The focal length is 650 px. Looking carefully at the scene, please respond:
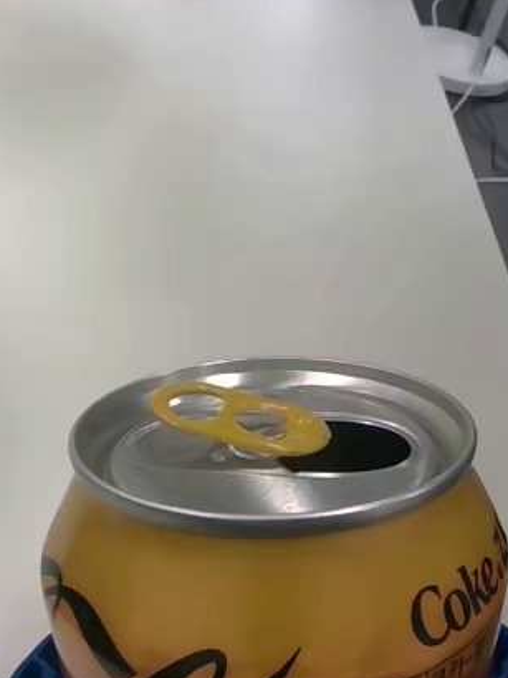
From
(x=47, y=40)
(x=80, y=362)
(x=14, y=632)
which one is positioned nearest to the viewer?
(x=14, y=632)

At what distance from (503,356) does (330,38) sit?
373 millimetres

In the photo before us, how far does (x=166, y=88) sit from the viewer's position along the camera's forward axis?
485mm

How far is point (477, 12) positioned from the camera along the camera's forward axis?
8.963ft

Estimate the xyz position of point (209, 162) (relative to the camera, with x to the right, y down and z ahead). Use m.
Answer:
(-0.028, -0.110, 0.427)

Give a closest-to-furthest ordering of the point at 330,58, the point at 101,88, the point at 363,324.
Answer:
1. the point at 363,324
2. the point at 101,88
3. the point at 330,58

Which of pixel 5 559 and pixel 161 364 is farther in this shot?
pixel 161 364

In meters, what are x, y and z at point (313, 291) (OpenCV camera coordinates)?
(0.032, -0.025, 0.352)

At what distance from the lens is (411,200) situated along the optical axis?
16.90 inches

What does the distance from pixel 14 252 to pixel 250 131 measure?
19.5cm

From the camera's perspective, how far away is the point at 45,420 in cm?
27.2

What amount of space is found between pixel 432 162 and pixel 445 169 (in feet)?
0.034

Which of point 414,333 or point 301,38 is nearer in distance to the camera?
point 414,333

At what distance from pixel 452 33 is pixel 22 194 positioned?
2.507 meters

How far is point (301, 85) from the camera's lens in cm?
52.0

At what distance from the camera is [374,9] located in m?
0.647

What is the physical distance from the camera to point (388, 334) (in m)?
0.336

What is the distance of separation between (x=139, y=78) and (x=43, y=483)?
34.0 centimetres

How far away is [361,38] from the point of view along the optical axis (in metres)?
0.598

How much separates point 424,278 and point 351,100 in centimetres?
20.6

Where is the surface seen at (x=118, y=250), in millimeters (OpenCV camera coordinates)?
(-72, -46, 355)

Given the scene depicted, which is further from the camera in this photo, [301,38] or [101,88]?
[301,38]

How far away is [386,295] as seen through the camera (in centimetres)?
35.9
